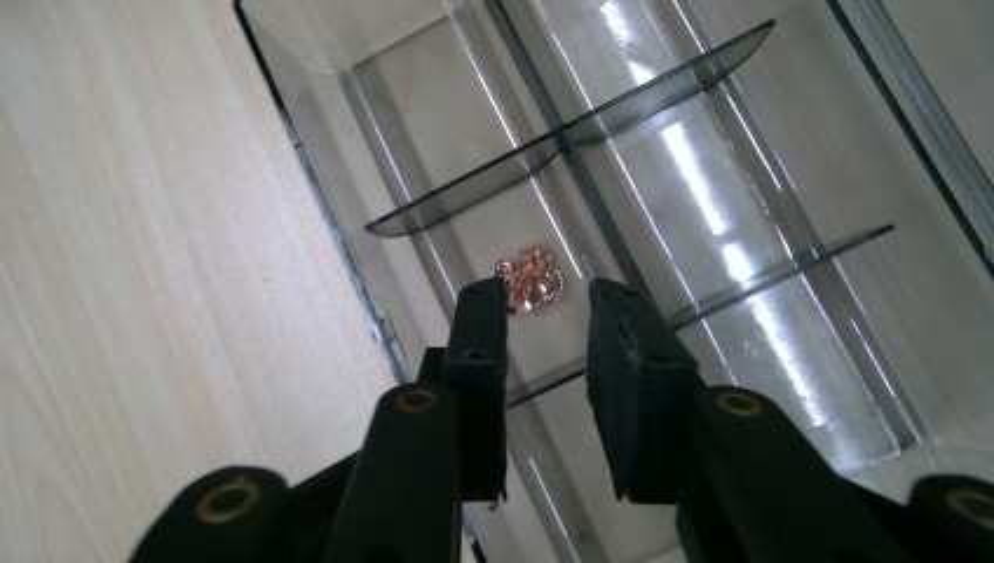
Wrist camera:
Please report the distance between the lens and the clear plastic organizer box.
about 151 mm

